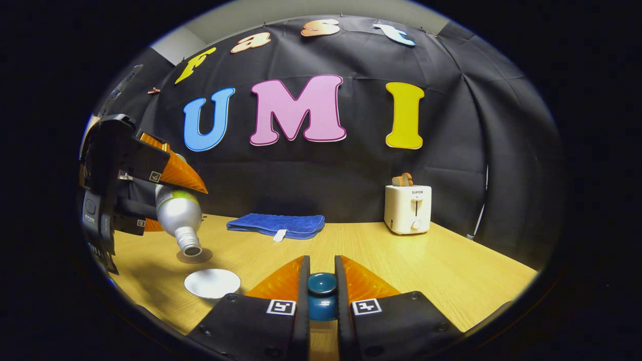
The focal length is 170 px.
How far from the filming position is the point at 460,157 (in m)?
0.514

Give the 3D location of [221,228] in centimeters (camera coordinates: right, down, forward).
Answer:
(-41.2, 21.9, 56.3)

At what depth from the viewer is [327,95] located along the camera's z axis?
58.2 centimetres

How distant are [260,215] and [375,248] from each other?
1.716 ft

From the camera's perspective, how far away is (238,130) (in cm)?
63.5

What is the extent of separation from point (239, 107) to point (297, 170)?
1.426 ft

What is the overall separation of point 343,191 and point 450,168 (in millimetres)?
485

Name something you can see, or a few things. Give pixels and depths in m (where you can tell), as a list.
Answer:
- table (453, 268)
- cream toaster (409, 208): 0.451 m
- folded blue cloth (277, 224): 0.603 m
- white teacup (211, 283)
- teacup lid (322, 289): 0.085 m
- bottle (178, 218)

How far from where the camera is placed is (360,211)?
0.684 meters

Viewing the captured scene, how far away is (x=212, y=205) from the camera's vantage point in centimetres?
72.9

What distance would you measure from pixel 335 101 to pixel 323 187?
1.317 feet

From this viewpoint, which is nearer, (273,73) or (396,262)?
(396,262)

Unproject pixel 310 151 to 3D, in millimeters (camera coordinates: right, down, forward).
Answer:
(-43, -131, 645)

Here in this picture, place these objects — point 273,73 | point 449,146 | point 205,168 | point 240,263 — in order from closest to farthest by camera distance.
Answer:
point 240,263 → point 449,146 → point 273,73 → point 205,168

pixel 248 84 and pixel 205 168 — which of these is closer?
pixel 248 84

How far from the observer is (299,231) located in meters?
0.524

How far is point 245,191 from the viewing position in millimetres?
697

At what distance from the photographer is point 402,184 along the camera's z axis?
1.772ft
